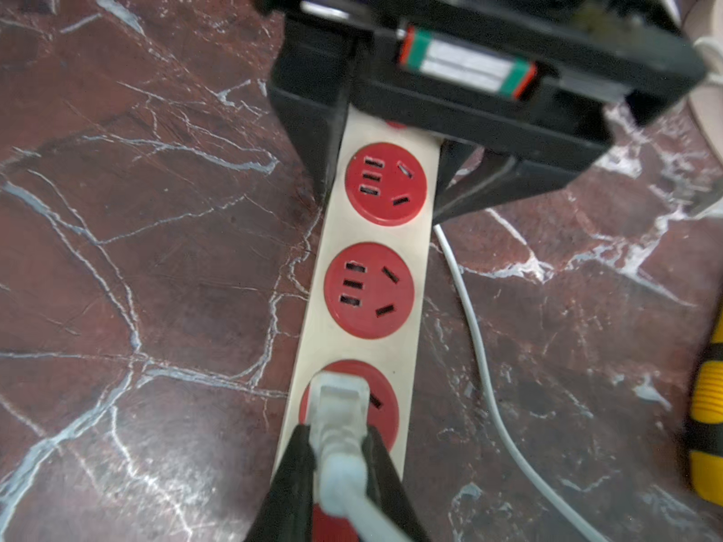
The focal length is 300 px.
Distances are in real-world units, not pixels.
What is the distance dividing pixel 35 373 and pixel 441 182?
0.194m

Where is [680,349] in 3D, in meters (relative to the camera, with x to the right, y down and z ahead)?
(0.192, 0.044, 0.203)

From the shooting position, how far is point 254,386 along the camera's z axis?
5.34 inches

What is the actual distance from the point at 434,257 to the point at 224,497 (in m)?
0.145

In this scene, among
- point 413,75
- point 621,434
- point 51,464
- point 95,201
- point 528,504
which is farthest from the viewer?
point 621,434

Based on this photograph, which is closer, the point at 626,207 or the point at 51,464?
the point at 51,464

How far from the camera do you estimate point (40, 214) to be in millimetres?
125

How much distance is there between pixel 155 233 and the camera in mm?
138

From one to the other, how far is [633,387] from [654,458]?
3.5 cm

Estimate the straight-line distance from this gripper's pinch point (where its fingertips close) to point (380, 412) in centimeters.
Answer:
2.3

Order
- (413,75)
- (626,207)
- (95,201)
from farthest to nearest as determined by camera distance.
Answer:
(626,207), (95,201), (413,75)

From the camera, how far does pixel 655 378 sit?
0.635 feet

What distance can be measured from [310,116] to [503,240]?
14.0cm

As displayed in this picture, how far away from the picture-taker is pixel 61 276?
4.85 inches

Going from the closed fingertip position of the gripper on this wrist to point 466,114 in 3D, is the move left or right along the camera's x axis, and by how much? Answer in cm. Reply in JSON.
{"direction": "right", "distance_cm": 3.4}

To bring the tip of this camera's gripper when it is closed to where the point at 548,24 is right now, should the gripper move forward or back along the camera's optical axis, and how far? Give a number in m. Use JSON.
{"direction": "back", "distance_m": 0.033}

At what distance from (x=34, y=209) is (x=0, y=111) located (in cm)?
5.0

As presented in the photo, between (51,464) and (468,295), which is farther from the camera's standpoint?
(468,295)

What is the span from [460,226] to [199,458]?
16.8 cm

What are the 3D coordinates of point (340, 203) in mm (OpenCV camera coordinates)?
(-10, -28, 131)

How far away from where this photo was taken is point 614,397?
0.184m

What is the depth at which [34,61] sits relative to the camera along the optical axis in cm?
13.6

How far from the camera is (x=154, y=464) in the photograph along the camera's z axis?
0.120m

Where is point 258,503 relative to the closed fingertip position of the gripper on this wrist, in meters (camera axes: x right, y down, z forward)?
(-0.037, 0.043, 0.032)

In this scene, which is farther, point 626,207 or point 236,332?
point 626,207

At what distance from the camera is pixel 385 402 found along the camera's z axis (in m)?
0.114

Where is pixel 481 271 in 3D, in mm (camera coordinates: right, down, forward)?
(66, 0, 178)
